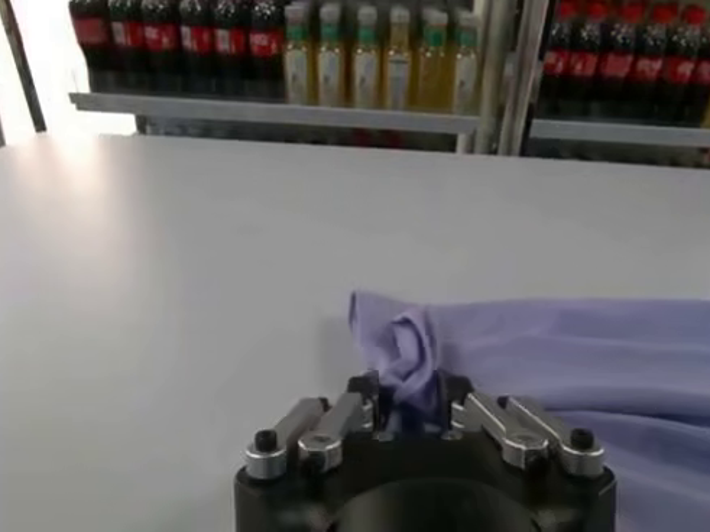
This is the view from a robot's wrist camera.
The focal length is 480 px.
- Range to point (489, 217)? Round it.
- about 16 inches
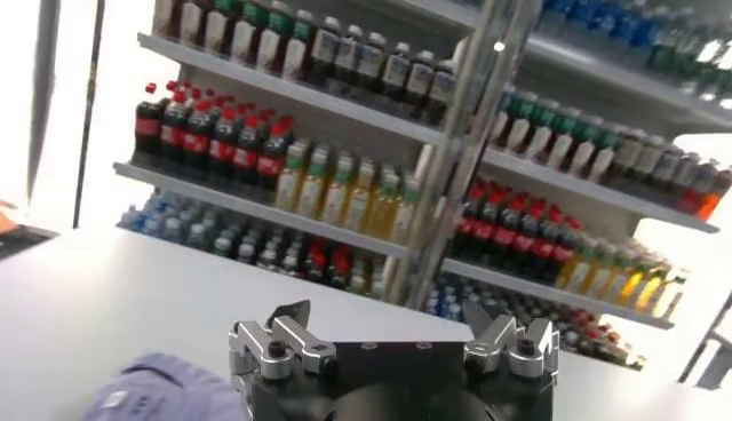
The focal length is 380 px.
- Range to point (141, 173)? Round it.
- about 42 inches
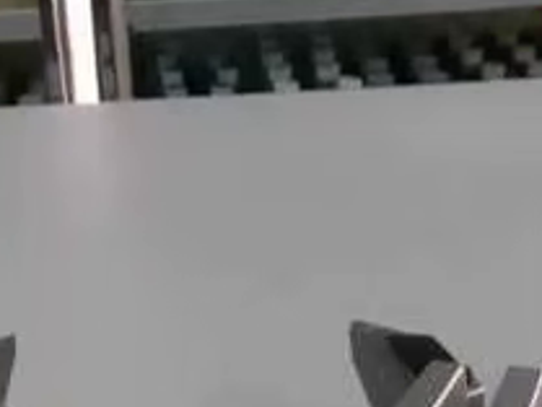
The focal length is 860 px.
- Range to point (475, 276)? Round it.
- about 15 inches
